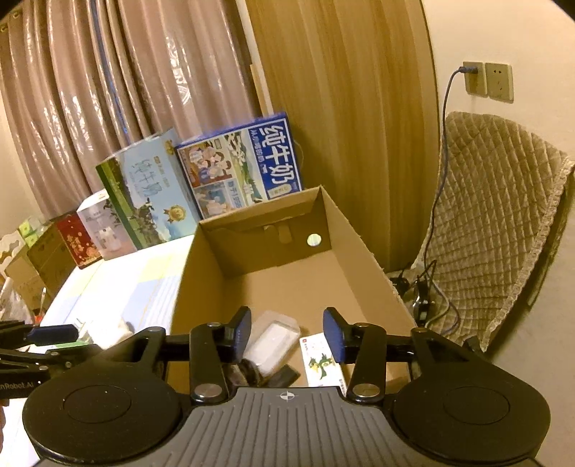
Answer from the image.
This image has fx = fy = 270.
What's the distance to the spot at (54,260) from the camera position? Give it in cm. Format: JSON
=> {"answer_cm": 105.4}
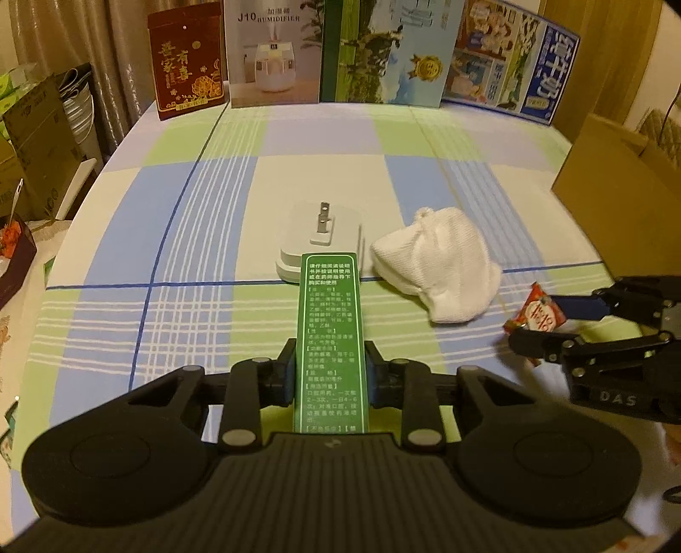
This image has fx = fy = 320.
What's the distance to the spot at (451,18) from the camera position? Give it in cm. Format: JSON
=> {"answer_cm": 32.9}
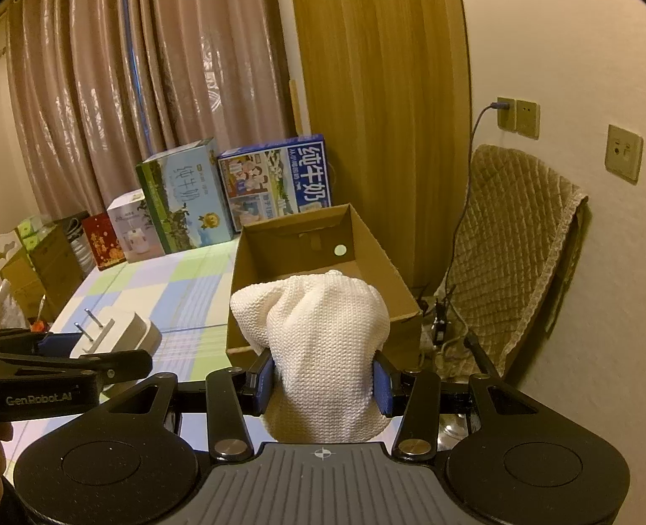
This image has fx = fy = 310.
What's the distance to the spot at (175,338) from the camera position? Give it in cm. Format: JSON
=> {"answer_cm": 52.4}
